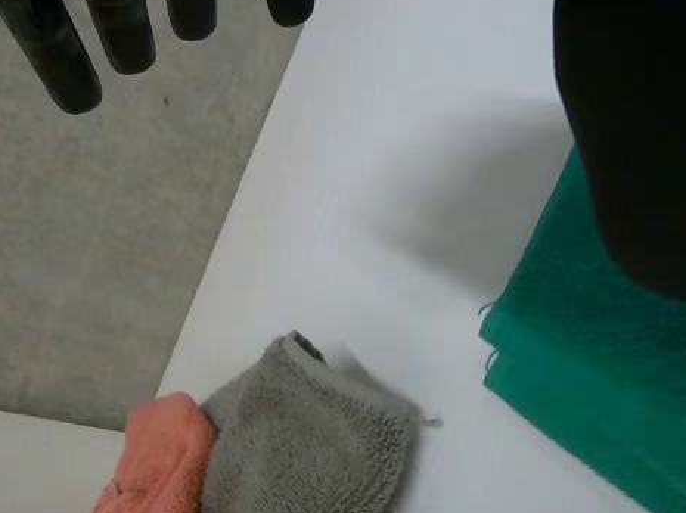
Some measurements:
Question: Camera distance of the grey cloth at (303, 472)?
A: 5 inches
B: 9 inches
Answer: B

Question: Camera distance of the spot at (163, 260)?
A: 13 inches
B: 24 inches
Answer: B

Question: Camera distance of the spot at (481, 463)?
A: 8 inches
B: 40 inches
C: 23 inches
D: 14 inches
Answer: A

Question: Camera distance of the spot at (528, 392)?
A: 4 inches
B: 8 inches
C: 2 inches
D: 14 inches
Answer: B

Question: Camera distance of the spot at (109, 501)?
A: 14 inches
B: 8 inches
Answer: A

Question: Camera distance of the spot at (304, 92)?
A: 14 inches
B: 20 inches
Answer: B

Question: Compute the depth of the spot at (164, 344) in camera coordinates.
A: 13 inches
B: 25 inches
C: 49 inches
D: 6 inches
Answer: B

